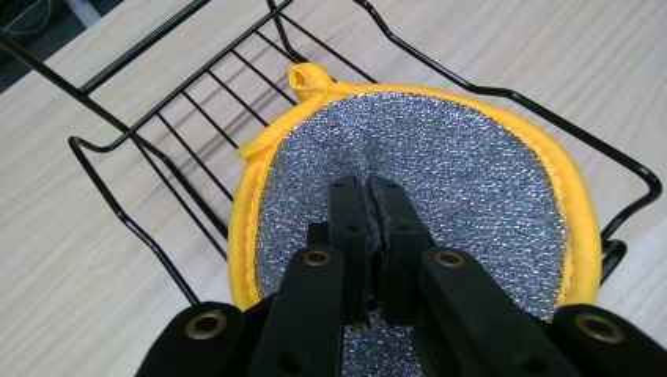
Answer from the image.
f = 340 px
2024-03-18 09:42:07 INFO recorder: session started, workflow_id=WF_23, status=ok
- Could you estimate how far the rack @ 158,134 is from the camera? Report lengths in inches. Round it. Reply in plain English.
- From the lens, the rack @ 158,134 is about 9 in away.
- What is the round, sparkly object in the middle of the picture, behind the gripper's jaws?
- A scrubbing pad
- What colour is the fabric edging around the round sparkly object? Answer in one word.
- Yellow
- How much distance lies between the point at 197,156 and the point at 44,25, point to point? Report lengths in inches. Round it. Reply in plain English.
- Straight-line distance, the point at 197,156 to the point at 44,25: 55 in.
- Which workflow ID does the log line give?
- WF_23
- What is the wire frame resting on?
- The wire frame is resting on a light wood-grain surface.
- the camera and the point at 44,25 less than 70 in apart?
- yes
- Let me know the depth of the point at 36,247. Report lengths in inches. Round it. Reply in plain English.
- From the lens, the point at 36,247 is about 8 in away.
